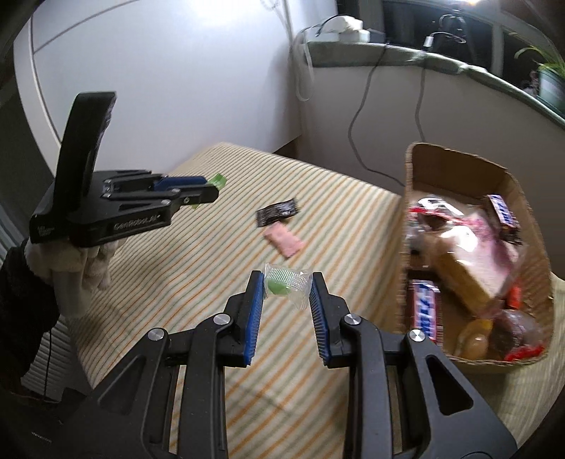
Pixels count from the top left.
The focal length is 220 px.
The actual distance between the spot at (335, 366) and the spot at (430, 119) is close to 540 millimeters.
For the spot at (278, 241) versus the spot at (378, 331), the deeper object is the spot at (278, 241).
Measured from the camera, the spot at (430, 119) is 381 millimeters away.
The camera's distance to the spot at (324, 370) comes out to 139 millimeters.
